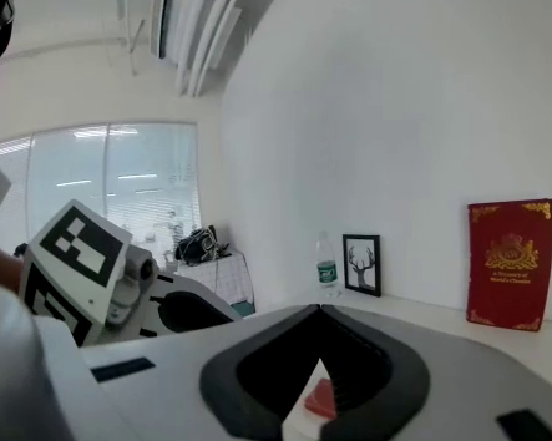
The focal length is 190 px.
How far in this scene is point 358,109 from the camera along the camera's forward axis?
20.29 inches

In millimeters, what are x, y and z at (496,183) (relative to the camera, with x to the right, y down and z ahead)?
(442, -76, 216)

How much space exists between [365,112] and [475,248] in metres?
0.493

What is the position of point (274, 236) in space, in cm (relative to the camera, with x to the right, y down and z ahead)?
(-0.9, 9.5, 116.5)

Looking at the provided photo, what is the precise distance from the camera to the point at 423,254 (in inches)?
15.52

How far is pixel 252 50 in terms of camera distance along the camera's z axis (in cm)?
127.8

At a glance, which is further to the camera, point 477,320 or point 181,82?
point 181,82

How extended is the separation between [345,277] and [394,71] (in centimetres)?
69.7

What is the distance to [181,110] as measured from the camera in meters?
2.153

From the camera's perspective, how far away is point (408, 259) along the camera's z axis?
1.431ft

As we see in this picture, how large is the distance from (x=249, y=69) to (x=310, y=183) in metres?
1.258

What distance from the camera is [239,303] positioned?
5.768ft

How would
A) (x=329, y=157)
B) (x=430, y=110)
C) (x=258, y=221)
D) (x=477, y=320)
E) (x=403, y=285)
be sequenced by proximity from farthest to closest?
(x=258, y=221), (x=329, y=157), (x=403, y=285), (x=430, y=110), (x=477, y=320)

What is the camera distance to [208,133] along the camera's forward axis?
2266 millimetres

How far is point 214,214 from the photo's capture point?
2.281 m

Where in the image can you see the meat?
(320,399)

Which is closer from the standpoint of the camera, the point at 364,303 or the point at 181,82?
the point at 364,303

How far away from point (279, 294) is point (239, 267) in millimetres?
678
